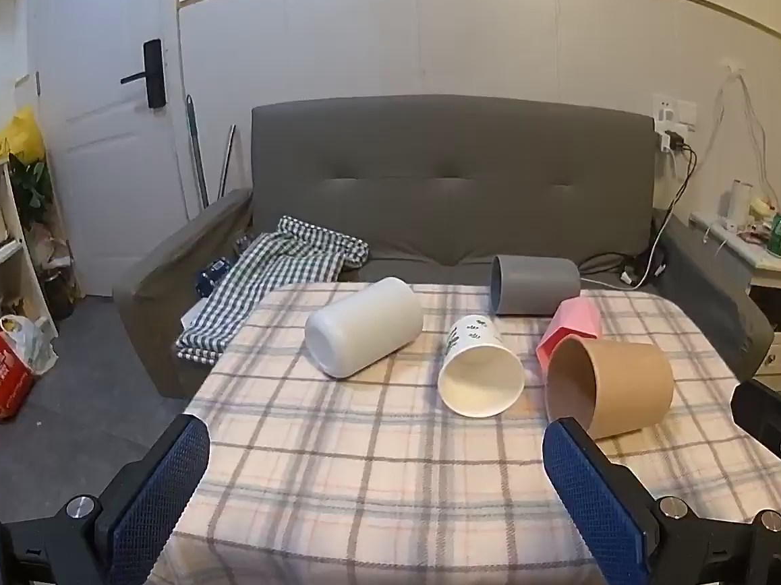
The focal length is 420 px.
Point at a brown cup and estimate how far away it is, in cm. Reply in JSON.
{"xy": [609, 387], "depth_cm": 25.6}
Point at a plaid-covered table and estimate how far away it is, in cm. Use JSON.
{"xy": [363, 488], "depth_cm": 28.2}
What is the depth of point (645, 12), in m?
0.787
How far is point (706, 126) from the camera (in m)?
0.898
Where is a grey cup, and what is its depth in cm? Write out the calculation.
Location: (535, 284)
Edge pixels: (534, 316), (535, 256)
Size in the image = √((535 - 534)² + (316 - 256)²) = 60 px
Physical size ≈ 7.0 cm
Depth = focal length × physical size / size in the image = 420 × 7.0 / 60 = 49.0 cm
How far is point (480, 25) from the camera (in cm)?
93.6
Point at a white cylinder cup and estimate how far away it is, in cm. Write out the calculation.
Location: (365, 335)
Edge pixels: (309, 357), (416, 297)
Size in the image = √((416 - 309)² + (357 - 297)²) = 123 px
Physical size ≈ 12.0 cm
Depth = focal length × physical size / size in the image = 420 × 12.0 / 123 = 41.0 cm
